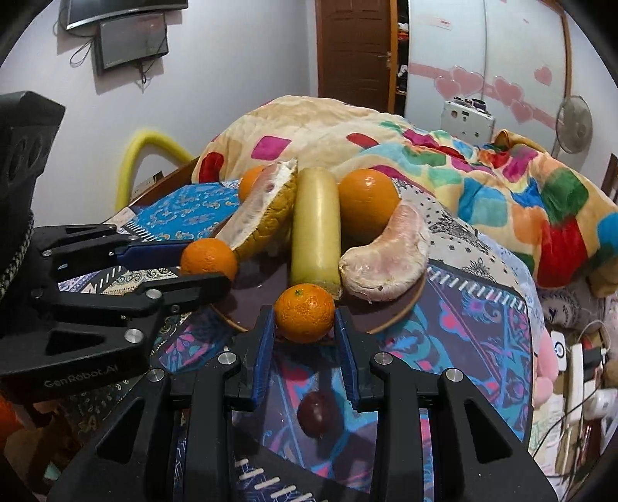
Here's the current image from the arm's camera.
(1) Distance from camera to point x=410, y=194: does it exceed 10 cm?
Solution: yes
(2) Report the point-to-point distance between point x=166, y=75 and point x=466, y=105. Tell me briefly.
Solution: The Euclidean distance from point x=166, y=75 to point x=466, y=105 measures 183.3 cm.
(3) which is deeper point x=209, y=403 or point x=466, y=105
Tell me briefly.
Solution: Comparing point x=209, y=403 with point x=466, y=105, the object at greater depth is point x=466, y=105.
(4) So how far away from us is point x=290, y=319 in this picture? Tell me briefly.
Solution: Looking through the camera, point x=290, y=319 is about 11.5 cm away.
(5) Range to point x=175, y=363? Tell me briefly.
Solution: From the viewpoint of this photo, point x=175, y=363 is 13.9 cm away.
